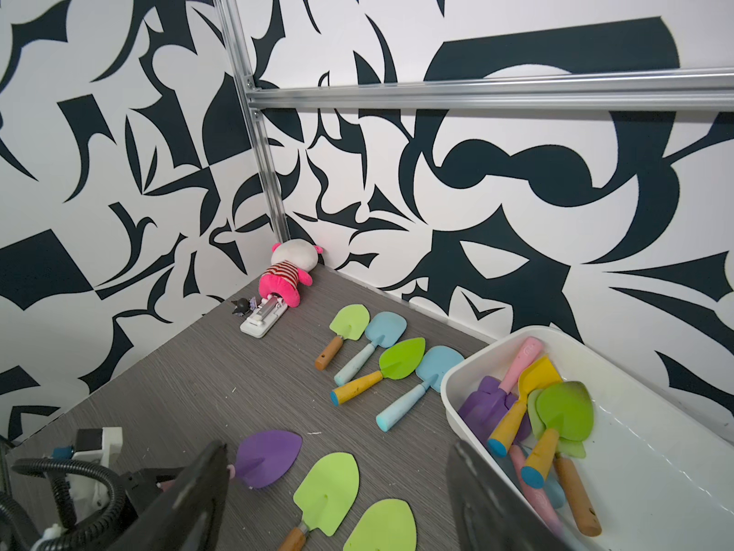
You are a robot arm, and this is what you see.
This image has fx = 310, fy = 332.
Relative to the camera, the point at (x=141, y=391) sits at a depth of 23 inches.
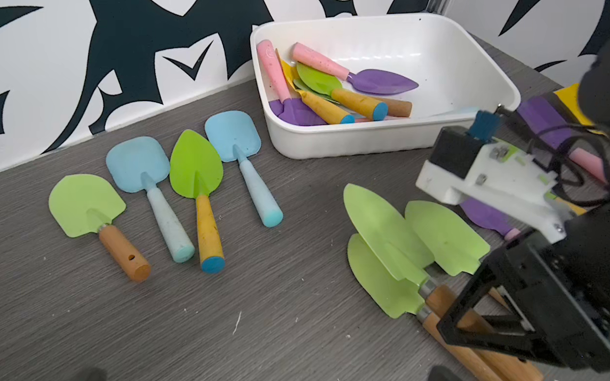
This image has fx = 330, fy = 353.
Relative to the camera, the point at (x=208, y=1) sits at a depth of 19 inches.
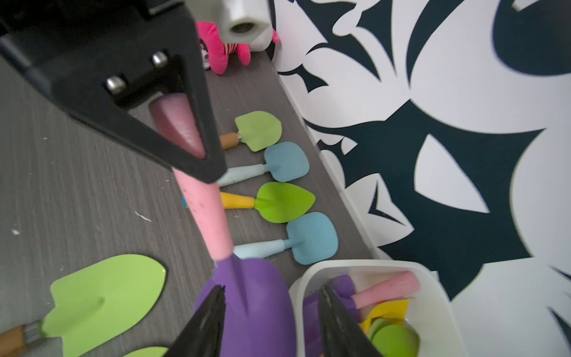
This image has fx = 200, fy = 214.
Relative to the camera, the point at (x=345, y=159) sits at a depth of 16 inches.
